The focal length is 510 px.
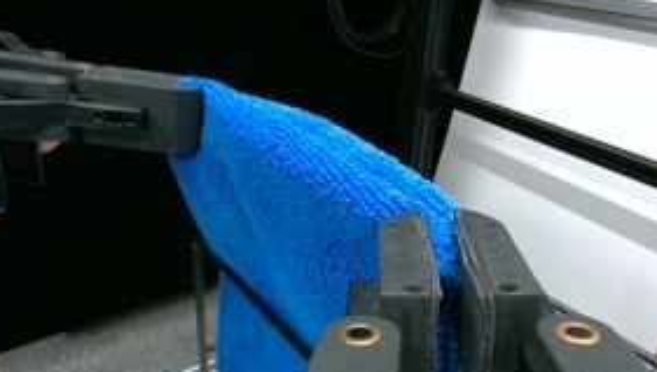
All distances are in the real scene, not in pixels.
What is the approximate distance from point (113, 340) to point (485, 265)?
1.568 meters

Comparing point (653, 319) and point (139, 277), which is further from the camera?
point (139, 277)

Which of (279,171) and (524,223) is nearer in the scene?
(279,171)

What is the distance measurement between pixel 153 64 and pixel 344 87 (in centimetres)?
49.9

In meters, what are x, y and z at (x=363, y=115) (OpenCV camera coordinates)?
(0.107, -0.204, 1.504)

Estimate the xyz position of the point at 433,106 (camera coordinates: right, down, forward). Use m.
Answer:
(0.280, -0.209, 1.334)

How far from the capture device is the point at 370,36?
1361 millimetres

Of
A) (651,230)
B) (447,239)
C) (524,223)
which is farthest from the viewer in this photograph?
(524,223)

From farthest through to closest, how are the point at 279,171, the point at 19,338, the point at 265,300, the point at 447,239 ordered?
1. the point at 19,338
2. the point at 265,300
3. the point at 279,171
4. the point at 447,239

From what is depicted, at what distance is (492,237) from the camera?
95 mm

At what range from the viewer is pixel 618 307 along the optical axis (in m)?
1.271

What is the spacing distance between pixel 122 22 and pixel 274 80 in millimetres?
365

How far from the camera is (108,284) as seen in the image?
1.361 m

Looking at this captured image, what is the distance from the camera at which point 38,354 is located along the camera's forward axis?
139.7 cm

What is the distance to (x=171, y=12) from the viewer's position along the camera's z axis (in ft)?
3.705

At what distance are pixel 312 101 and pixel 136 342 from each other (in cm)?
82.9

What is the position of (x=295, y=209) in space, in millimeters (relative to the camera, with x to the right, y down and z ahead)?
(-9, 7, 157)

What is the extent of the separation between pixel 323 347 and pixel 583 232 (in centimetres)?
144.8

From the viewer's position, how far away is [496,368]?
76 mm

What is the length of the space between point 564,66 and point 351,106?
0.584m

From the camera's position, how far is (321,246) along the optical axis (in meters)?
0.148

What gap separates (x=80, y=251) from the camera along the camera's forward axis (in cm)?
128.1

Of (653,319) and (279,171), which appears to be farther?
(653,319)
